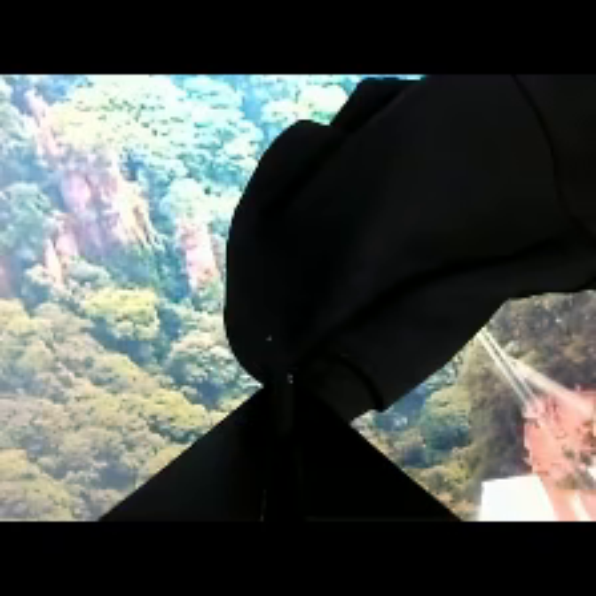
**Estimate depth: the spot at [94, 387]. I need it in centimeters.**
40.1cm

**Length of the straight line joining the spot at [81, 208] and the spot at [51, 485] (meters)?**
0.193m

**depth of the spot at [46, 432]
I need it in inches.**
16.3in

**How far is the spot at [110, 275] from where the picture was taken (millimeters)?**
374mm

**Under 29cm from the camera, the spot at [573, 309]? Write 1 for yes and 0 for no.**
0

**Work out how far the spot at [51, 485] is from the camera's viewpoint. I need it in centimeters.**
43.0cm

